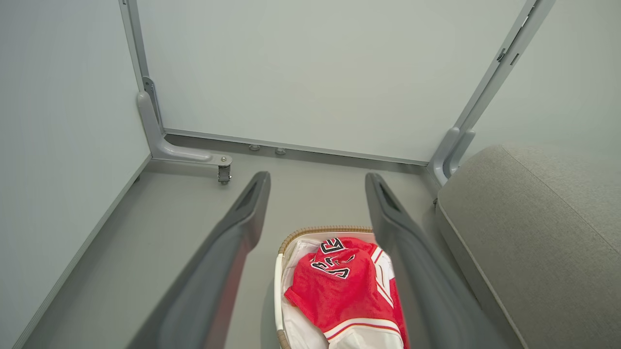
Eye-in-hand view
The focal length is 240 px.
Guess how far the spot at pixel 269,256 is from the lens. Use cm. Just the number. 56.4
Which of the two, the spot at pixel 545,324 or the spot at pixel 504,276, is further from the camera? spot at pixel 504,276
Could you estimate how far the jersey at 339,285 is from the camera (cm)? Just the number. 40.4
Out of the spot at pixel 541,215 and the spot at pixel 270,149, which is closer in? spot at pixel 541,215
